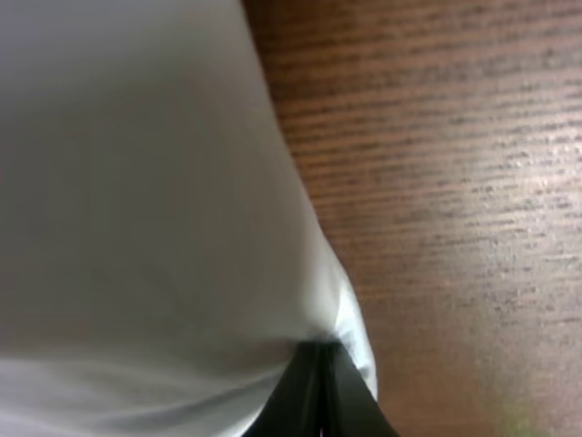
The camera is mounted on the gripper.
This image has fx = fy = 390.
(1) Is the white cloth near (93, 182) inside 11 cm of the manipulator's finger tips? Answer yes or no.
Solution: Yes
